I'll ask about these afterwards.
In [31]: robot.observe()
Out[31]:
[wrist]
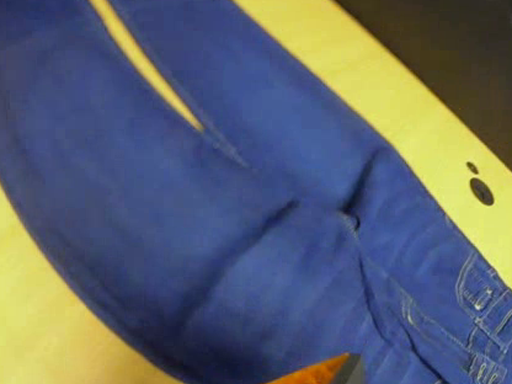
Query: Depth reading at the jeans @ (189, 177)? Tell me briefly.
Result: Looks like 0.317 m.
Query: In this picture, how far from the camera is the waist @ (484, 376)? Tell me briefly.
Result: Approximately 0.287 m.
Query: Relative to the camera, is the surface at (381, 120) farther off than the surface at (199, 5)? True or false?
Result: True.
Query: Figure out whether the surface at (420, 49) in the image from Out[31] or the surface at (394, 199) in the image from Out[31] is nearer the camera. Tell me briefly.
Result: Pretty sure it's the surface at (394, 199) in the image from Out[31].
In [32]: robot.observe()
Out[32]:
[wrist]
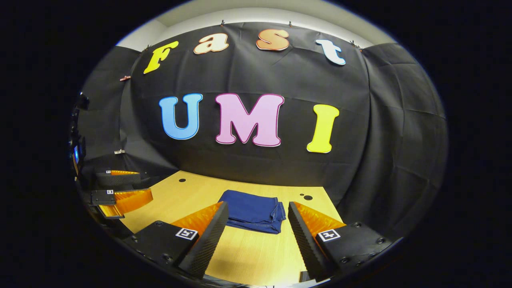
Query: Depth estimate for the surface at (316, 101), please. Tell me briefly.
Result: 0.596 m or so.
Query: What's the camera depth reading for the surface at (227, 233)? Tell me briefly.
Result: I'd estimate 0.409 m.
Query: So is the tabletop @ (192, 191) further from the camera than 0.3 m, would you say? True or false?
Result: True.
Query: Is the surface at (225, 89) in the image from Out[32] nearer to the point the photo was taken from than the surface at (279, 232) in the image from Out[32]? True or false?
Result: False.
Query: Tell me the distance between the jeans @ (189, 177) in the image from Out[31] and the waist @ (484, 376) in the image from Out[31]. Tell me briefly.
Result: 0.329 m
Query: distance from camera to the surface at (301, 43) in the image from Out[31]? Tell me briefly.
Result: Looks like 0.527 m.
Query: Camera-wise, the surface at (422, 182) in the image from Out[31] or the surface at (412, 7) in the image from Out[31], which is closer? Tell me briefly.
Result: The surface at (422, 182) in the image from Out[31] is in front.
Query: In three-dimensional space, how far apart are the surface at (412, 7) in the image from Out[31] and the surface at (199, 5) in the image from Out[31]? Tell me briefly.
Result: Looks like 0.340 m.
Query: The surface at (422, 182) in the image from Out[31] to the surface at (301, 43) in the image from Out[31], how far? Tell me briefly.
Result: About 0.282 m apart.
